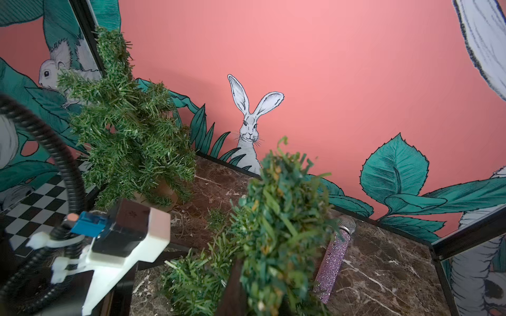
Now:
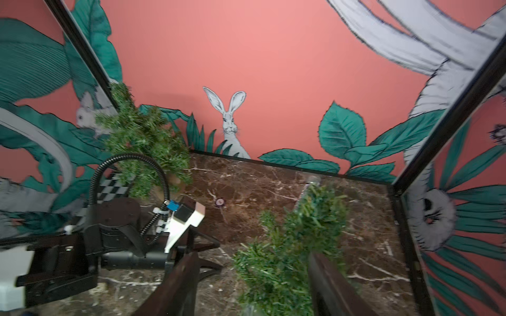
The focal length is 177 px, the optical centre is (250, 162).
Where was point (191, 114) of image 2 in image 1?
[203, 105]
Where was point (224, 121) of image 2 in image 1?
[244, 124]
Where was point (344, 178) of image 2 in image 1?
[378, 227]
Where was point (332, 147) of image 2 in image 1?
[374, 187]
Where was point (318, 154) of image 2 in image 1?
[352, 191]
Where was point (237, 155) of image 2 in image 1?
[248, 168]
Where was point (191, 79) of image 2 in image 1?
[215, 61]
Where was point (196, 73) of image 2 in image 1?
[225, 54]
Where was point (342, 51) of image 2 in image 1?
[440, 72]
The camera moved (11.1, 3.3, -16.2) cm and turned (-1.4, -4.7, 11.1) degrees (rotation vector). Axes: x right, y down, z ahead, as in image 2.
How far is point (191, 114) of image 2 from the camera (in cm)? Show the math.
Match in image 1: (203, 105)
Lens distortion: small
Corrected for the turn = (203, 105) rotated by (1.4, 4.7, -11.1) degrees = (208, 110)
Shift in x = 208 - 191 = 17 px
Pixels from centre = 208 - 250 = -42 px
Depth = (focal length * move right - pixels from centre * move ahead) / shift = (177 * 11.1 - (-42) * (-16.2)) / 17 = (1964.7 - 680.4) / 17 = 1284.3 / 17 = 75.5 cm
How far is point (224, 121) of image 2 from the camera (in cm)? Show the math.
Match in image 1: (244, 124)
Lens distortion: small
Corrected for the turn = (244, 124) rotated by (1.4, 4.7, -11.1) degrees = (251, 120)
Shift in x = 251 - 224 = 27 px
Pixels from centre = 251 - 250 = 1 px
Depth = (focal length * move right - pixels from centre * move ahead) / shift = (177 * 11.1 - 1 * (-16.2)) / 27 = (1964.7 - (-16.2)) / 27 = 1980.9 / 27 = 73.4 cm
